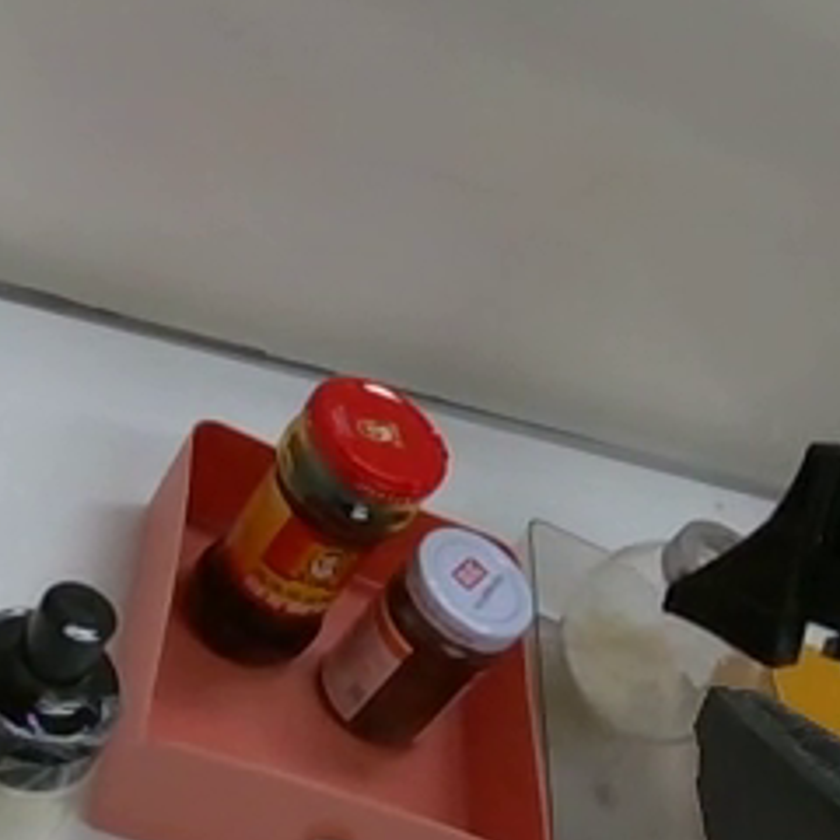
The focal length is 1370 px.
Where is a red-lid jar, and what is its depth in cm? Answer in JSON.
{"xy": [362, 460], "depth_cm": 55.0}
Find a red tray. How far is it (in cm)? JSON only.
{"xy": [229, 771], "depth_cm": 51.2}
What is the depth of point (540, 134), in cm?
74.2
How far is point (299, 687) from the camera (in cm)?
64.1
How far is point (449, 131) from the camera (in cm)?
72.8
